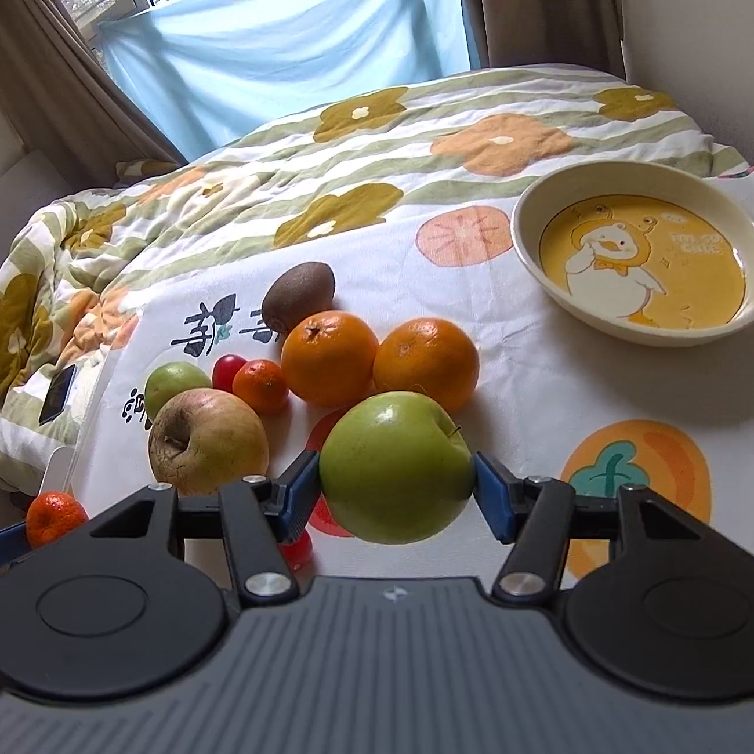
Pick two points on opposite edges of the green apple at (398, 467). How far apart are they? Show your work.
Actual span: about 4.6 cm
Edge pixels: (326, 504), (461, 436)
Span in pixels = sqrt((461 - 326)^2 + (504 - 436)^2) = 151 px
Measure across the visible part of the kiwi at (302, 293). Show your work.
Actual span: about 6.1 cm
Edge pixels: (262, 317), (334, 276)
Span in pixels = sqrt((334 - 262)^2 + (317 - 276)^2) = 83 px
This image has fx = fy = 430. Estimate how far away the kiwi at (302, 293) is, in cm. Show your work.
Distance = focal length * actual span / span in pixels = 430 * 6.1 / 83 = 31.6 cm
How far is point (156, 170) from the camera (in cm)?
137.4
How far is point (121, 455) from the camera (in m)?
0.290
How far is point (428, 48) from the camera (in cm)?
125.7
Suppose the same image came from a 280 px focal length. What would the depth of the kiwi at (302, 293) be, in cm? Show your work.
Distance = focal length * actual span / span in pixels = 280 * 6.1 / 83 = 20.6 cm
